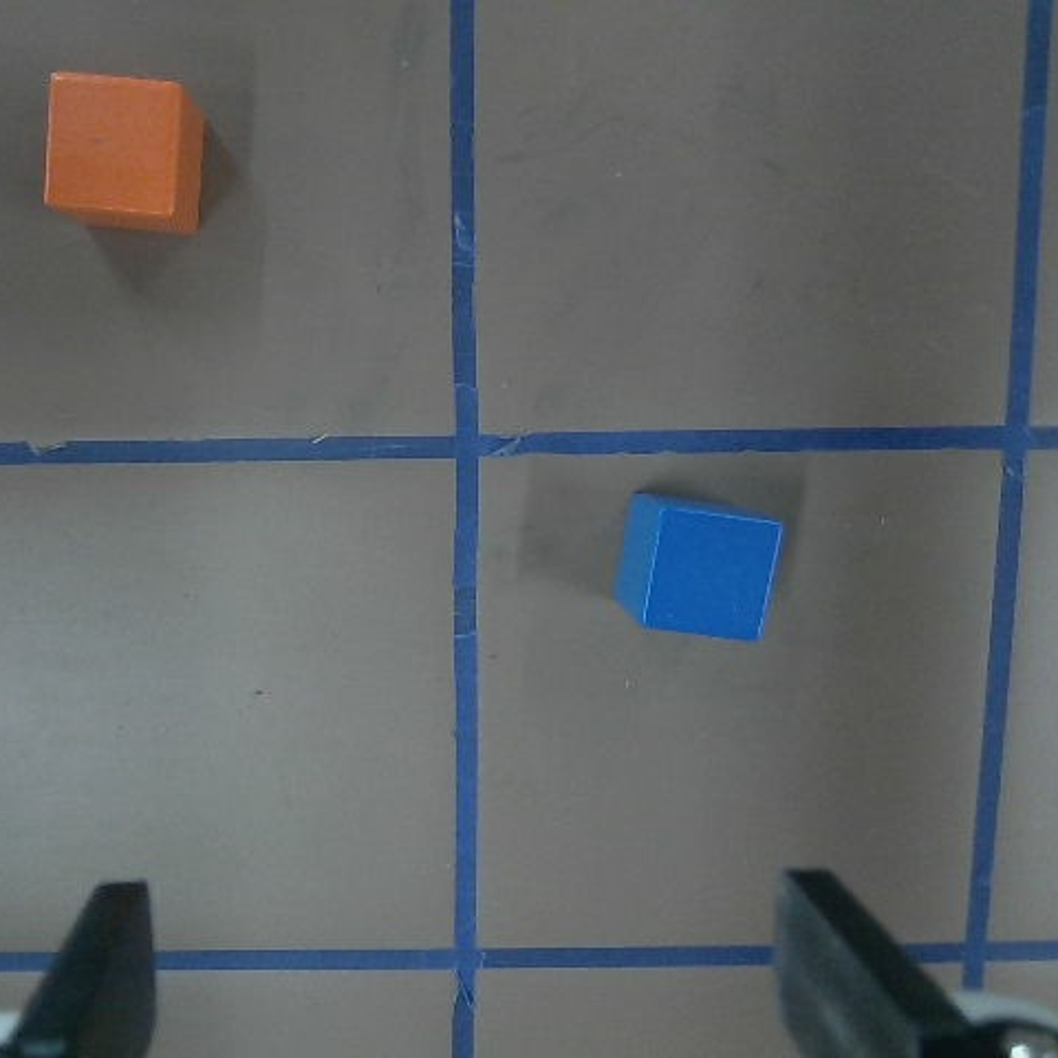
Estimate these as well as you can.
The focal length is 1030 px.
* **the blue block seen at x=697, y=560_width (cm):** 6
